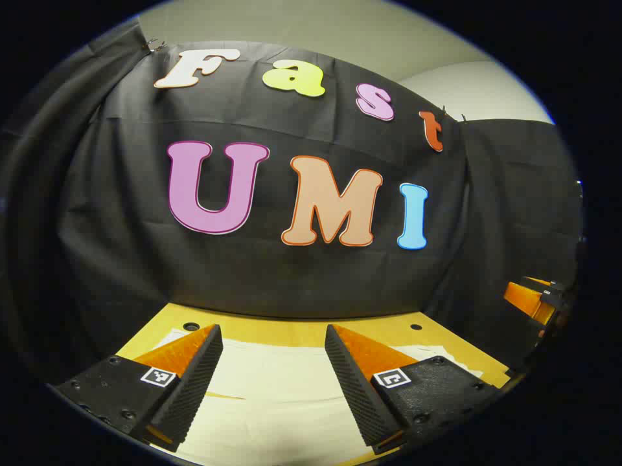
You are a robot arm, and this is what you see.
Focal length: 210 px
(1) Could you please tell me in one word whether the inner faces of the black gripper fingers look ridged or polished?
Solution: Ridged
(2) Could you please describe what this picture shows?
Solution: A fisheye view shows two gripper fingers over a light-coloured surface, with colourful letters on a black cloth backdrop behind it.
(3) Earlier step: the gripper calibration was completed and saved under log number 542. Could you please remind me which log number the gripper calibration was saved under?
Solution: Log number 542
(4) How far back from the lens is the surface at (341, 205) (inches)?
Solution: 25.3
(5) Estimate depth: the surface at (326, 290). Give it in inches.
Solution: 26.8
